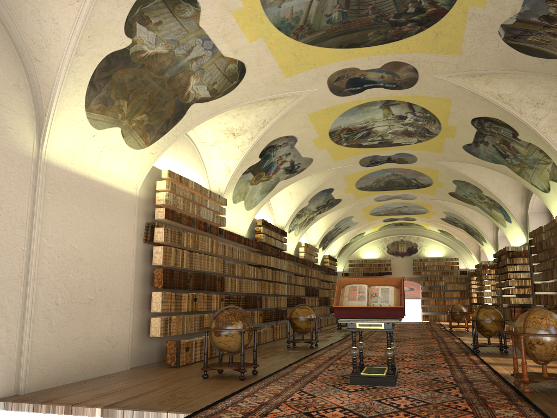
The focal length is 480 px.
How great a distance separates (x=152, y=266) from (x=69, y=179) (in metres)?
3.68

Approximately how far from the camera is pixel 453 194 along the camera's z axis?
24.4 meters

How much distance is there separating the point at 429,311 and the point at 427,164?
63.4 ft

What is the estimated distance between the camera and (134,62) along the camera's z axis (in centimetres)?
938

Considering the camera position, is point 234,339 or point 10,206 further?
point 234,339

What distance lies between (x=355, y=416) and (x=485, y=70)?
898 centimetres

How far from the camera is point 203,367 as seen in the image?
963 cm

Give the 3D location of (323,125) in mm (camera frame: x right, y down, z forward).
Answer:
(1510, -3077, 16029)

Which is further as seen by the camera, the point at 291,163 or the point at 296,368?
the point at 291,163

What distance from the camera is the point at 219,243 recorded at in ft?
49.4

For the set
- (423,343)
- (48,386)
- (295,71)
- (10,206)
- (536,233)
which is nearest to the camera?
(10,206)

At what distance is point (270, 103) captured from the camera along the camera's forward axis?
13689mm

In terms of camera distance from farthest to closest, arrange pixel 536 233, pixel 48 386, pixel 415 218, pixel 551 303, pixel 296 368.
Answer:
1. pixel 415 218
2. pixel 536 233
3. pixel 551 303
4. pixel 296 368
5. pixel 48 386

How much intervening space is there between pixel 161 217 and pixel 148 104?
9.30ft

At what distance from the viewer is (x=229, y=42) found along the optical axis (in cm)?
1030

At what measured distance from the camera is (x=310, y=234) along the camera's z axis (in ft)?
101

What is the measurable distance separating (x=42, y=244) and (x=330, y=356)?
7.97 metres

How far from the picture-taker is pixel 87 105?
9.23 metres

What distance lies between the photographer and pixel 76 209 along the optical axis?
9521 millimetres

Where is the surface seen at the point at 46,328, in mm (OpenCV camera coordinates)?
(-4134, 1955, 8593)

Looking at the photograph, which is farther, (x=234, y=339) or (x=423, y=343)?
(x=423, y=343)

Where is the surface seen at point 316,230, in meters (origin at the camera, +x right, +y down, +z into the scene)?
(2.40, 0.75, 30.58)

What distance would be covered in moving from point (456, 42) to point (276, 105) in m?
5.14
